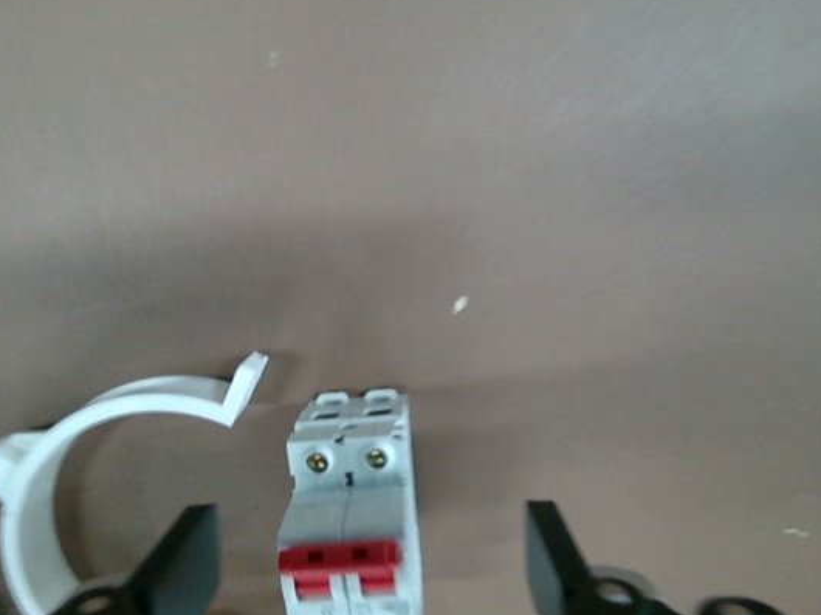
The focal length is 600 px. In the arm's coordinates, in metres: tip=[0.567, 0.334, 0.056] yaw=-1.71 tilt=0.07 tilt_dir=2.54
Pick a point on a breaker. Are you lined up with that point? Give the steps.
Breaker: at (350, 539)
Spot straight below the gripper: (371, 519)
Error right in the image: about -0.005 m
Error up in the image: about -0.002 m
Image right, in the arm's axes = (cos(yaw), sin(yaw)) = (cos(-1.71), sin(-1.71)) = (-0.139, -0.990)
Image up, in the arm's axes = (-sin(yaw), cos(yaw)) = (0.990, -0.139)
Move = error right * image right + error up * image up = -0.005 * (-0.139, -0.990) + (-0.002) * (0.990, -0.139) = (-0.001, 0.005) m
New position = tip + move = (0.567, 0.334) + (-0.001, 0.005) = (0.566, 0.339) m
Length of the move = sqrt((-0.001)^2 + 0.005^2) = 0.005 m
Lined up (within 0.02 m)? 0.005 < 0.02, so yes
